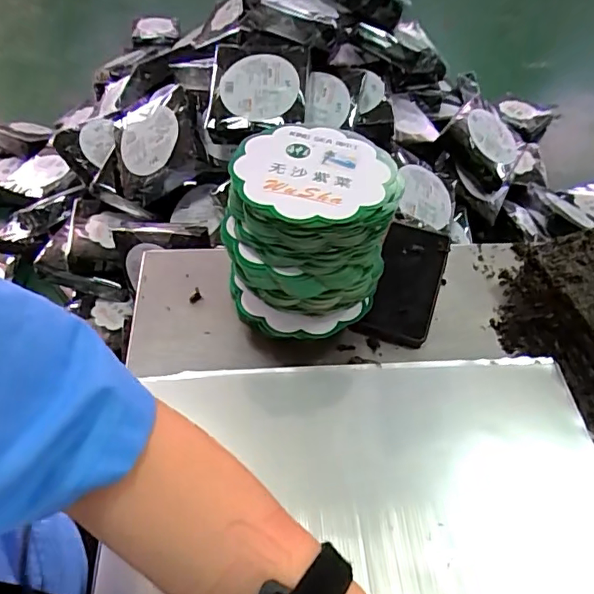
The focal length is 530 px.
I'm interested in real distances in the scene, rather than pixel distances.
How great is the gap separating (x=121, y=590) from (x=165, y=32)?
6.619ft

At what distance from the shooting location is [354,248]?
0.43 m

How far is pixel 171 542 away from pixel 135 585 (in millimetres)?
196

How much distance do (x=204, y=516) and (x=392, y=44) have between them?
42.07 inches

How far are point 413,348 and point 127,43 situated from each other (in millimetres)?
1931

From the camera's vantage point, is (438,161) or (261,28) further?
(438,161)

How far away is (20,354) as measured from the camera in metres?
0.23

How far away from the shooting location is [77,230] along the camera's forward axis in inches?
44.03

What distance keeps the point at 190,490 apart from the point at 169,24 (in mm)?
2052

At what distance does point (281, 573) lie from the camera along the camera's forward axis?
256 millimetres

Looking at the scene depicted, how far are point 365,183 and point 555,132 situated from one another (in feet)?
5.21

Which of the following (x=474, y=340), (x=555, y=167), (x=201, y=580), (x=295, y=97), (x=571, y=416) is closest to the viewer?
(x=201, y=580)

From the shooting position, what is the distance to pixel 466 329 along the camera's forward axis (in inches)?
22.07

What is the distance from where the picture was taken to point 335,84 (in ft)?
3.35

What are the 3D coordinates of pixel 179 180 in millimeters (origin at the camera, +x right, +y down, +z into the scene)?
(-235, -234, 1056)

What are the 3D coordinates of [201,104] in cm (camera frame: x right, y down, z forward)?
(-19.4, -39.1, 107.3)

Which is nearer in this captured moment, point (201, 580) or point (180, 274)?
point (201, 580)

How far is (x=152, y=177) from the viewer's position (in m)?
1.06

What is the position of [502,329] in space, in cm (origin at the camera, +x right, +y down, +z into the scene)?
(21.7, 3.4, 55.7)

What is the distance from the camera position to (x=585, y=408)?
0.49m

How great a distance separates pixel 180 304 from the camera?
56.2cm

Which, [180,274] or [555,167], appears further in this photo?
[555,167]

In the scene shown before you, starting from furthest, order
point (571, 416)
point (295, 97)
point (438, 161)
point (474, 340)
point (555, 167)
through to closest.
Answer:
point (555, 167) → point (438, 161) → point (295, 97) → point (474, 340) → point (571, 416)
